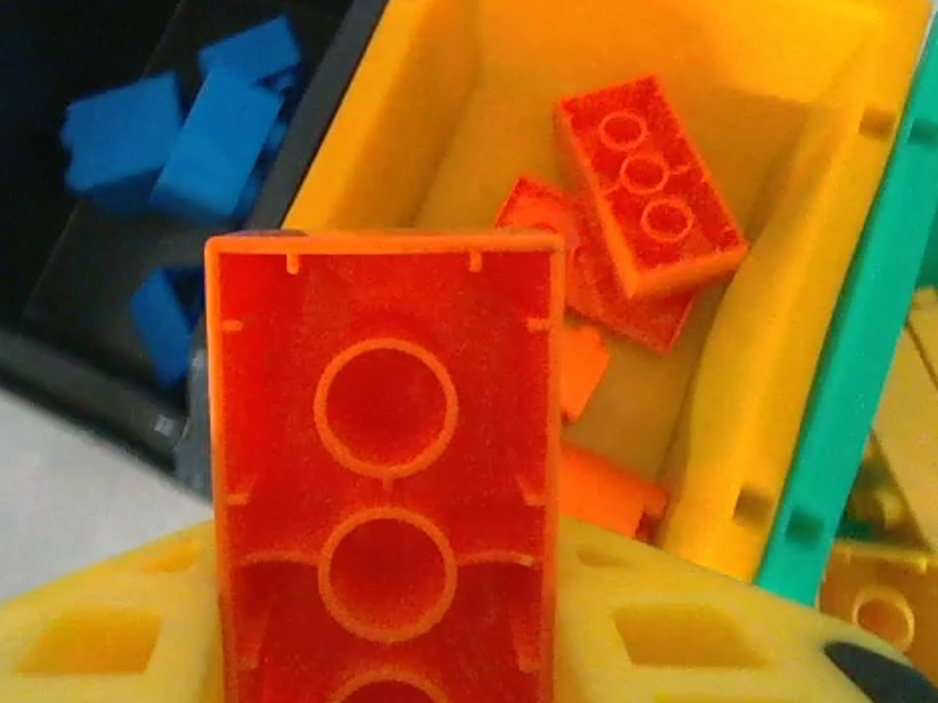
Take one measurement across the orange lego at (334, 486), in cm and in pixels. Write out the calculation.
Physical size ≈ 2.8 cm
Opposite edges: (213, 486), (556, 486)
Size in the image = 556 - 213 = 343 px
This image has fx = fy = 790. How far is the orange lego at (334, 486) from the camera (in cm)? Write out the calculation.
Distance from the camera = focal length * physical size / size in the image = 790 * 2.8 / 343 = 6.4 cm
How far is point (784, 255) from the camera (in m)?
0.179
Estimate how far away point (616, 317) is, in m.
0.230
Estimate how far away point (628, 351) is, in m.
0.240
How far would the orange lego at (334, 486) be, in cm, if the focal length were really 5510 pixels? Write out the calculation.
Distance from the camera = focal length * physical size / size in the image = 5510 * 2.8 / 343 = 45.0 cm
